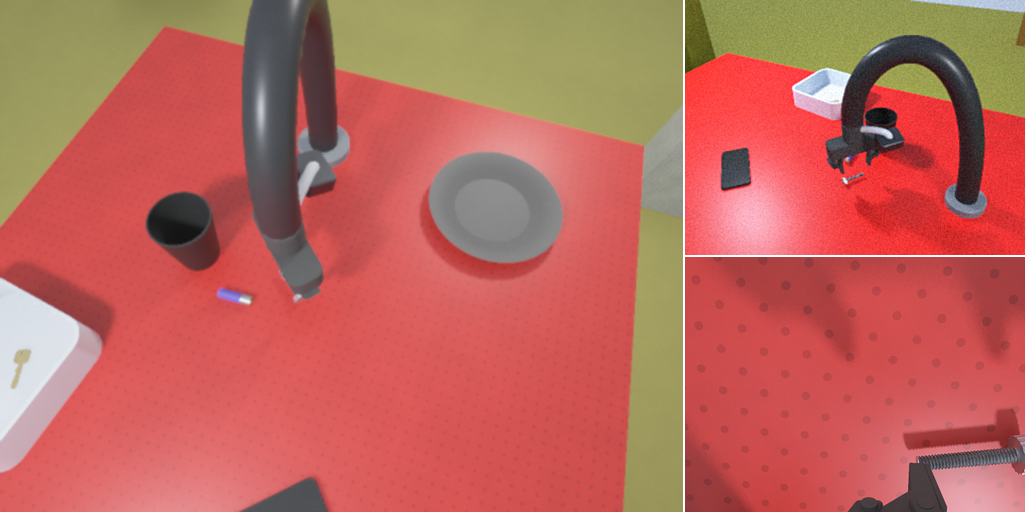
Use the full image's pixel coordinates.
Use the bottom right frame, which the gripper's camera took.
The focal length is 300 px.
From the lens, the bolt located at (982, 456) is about 14.7 cm away.
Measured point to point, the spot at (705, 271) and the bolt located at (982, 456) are 16.1 cm apart.
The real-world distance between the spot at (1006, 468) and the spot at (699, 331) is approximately 17.5 cm.
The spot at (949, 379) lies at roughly 15.2 cm from the camera.
